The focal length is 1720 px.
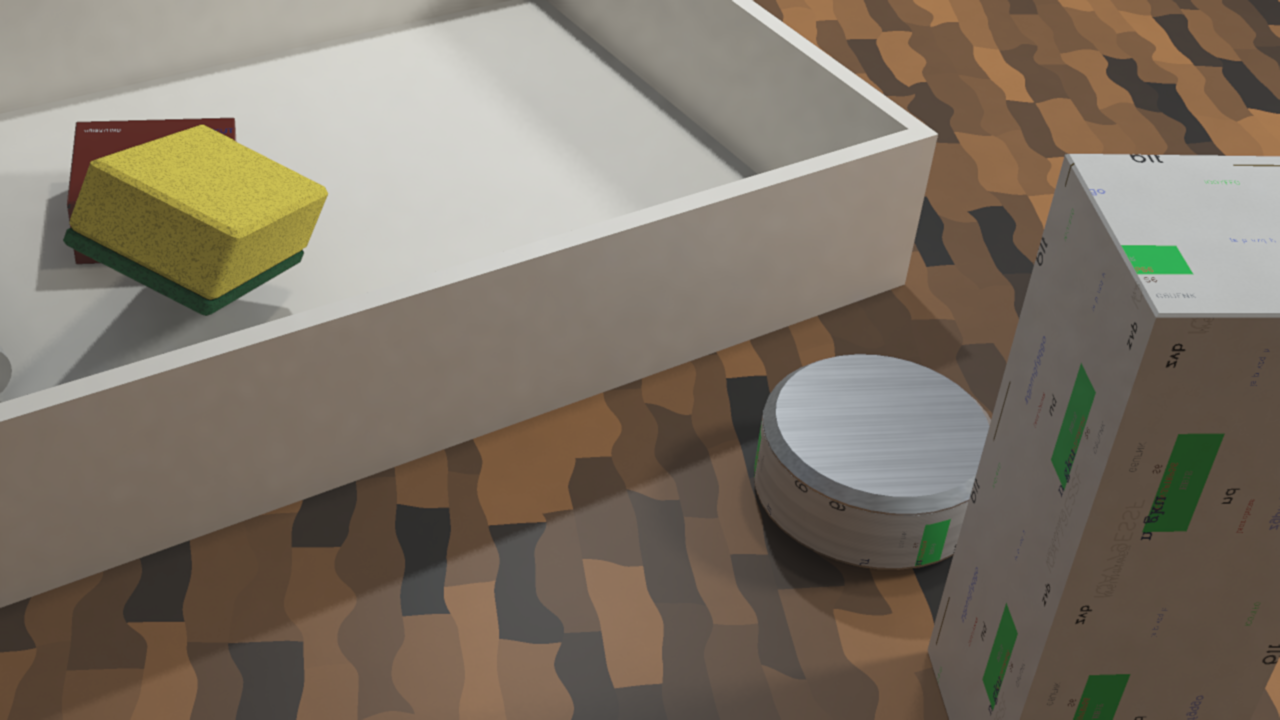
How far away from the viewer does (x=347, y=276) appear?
0.704m

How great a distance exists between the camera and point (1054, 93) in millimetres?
882

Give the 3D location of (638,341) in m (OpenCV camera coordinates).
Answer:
(-0.001, -0.007, 0.660)

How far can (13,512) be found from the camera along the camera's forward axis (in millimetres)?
536

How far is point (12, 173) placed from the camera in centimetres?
74.2

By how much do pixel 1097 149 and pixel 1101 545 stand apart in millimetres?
437

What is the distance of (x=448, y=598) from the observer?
0.574 meters

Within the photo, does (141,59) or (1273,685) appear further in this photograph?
(141,59)

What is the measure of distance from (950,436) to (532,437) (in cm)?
15.4

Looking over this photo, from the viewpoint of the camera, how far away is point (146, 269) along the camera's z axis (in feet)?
1.961

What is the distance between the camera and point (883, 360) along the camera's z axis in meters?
0.638

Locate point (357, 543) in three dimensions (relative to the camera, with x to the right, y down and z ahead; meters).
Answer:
(-0.097, 0.063, 0.591)

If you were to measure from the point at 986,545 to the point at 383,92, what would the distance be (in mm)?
423

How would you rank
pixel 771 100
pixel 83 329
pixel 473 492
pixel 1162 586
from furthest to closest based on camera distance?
pixel 771 100, pixel 83 329, pixel 473 492, pixel 1162 586

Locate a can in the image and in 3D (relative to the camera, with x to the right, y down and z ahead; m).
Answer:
[870, 460], at (0.080, 0.035, 0.593)

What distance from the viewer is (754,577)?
594 mm

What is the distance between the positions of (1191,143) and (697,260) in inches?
13.00

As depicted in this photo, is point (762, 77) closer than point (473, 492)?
No
